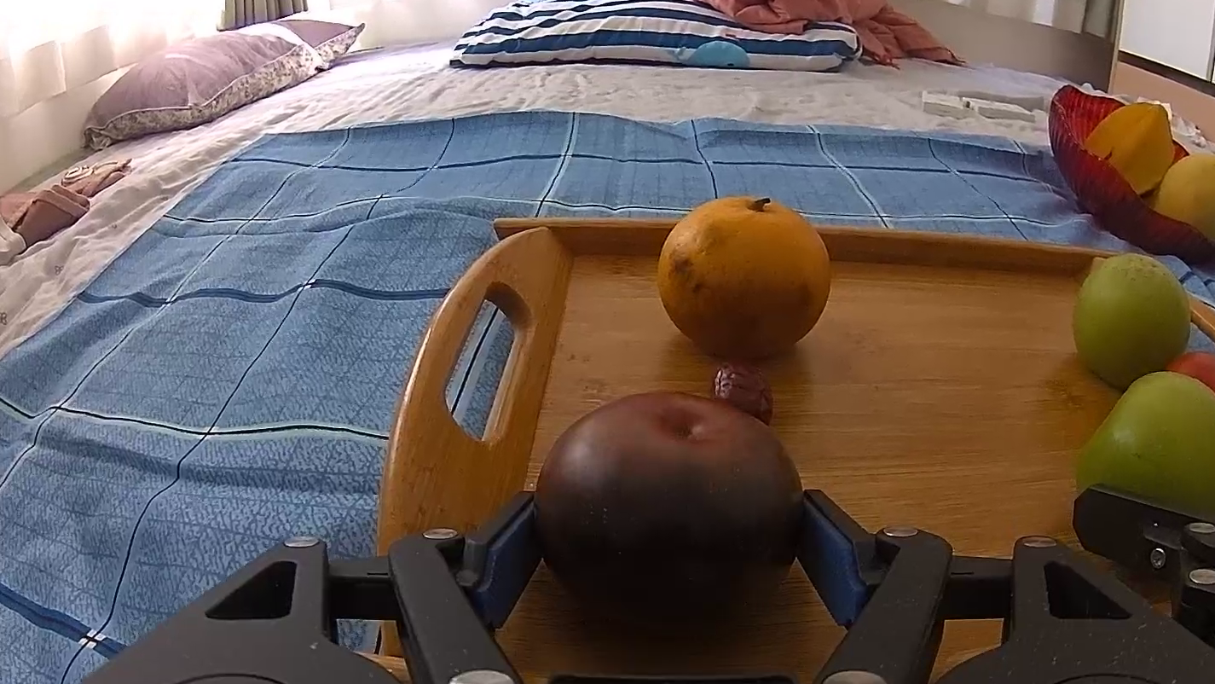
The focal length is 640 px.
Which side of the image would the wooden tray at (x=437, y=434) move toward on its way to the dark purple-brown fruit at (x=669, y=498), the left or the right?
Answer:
Right.
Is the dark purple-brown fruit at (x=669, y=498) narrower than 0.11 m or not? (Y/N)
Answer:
Y.
